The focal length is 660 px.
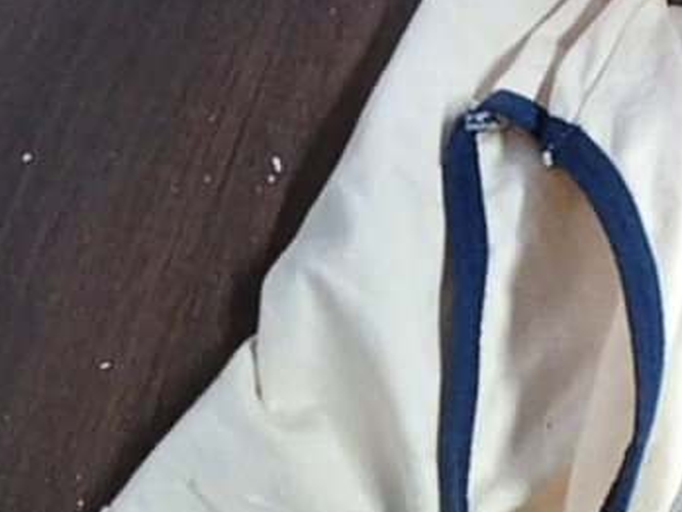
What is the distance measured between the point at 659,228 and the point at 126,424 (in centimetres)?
11.0

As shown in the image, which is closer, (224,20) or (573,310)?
(573,310)

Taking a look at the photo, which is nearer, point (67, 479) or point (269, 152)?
point (67, 479)

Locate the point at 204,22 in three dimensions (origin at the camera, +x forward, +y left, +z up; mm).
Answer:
(150, 32, 56)

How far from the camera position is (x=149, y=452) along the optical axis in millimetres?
121

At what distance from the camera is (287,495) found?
11.2 centimetres

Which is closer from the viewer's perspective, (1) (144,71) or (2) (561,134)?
(2) (561,134)

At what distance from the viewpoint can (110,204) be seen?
136mm

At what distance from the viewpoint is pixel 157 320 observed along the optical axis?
0.129m

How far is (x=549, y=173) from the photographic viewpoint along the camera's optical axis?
12.6 centimetres

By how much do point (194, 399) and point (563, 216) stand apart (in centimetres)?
8.0

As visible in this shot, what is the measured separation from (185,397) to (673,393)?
0.309 feet

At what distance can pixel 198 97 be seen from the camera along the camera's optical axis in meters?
0.144

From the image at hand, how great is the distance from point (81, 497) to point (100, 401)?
0.066 feet

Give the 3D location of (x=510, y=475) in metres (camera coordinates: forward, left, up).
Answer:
(0.114, -0.031, -0.040)

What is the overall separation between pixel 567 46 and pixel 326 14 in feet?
0.185

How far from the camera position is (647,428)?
0.345ft

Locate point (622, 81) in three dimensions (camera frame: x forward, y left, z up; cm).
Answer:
(12.6, -5.8, 3.7)

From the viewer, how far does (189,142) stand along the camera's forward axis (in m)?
0.140

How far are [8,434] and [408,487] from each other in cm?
8.2

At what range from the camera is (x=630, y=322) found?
0.359 feet
